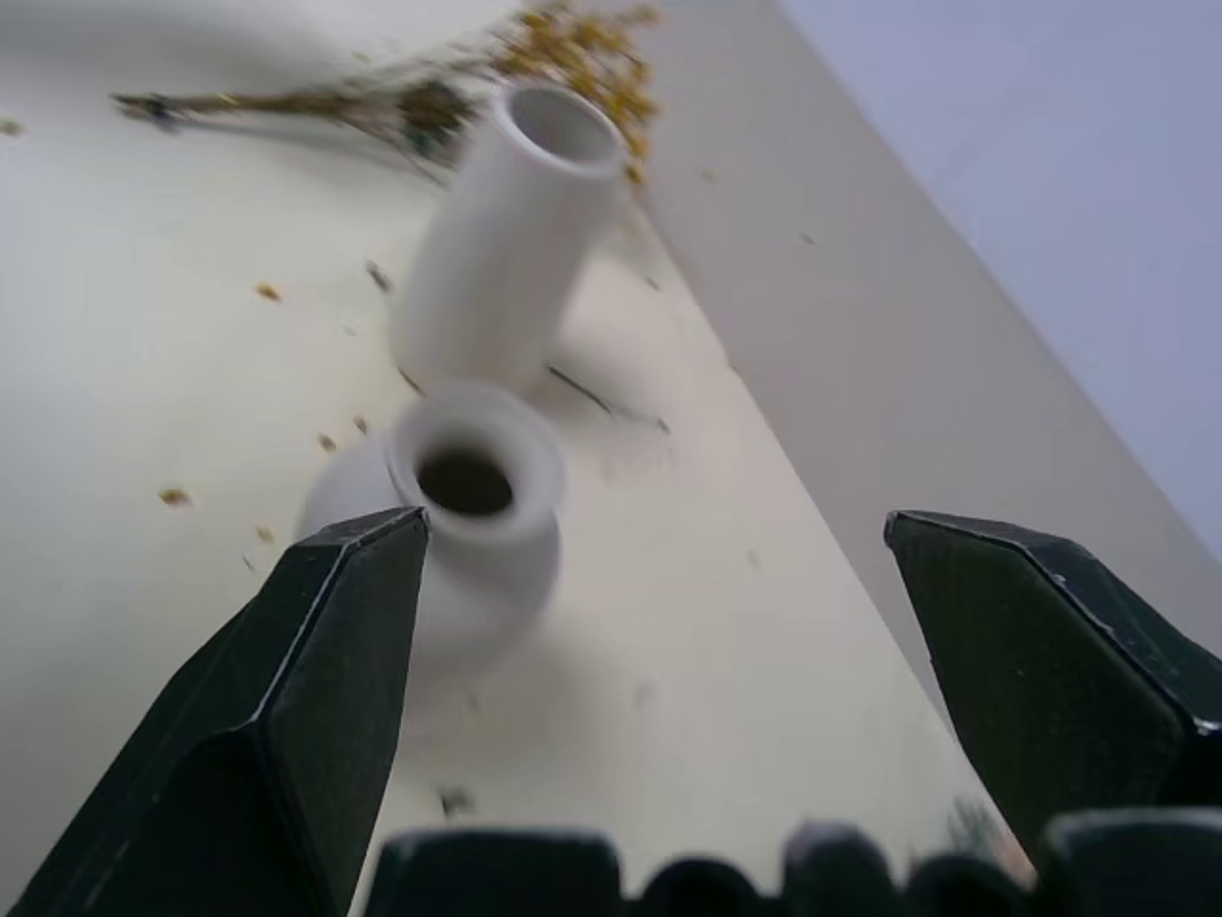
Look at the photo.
Relative to the camera, the tall vase at (x=478, y=314) sits at a depth of 327 mm.
The true width of the tall vase at (x=478, y=314) is 63 mm.
The maximum extent of the tall vase at (x=478, y=314) is roughly 134 mm.
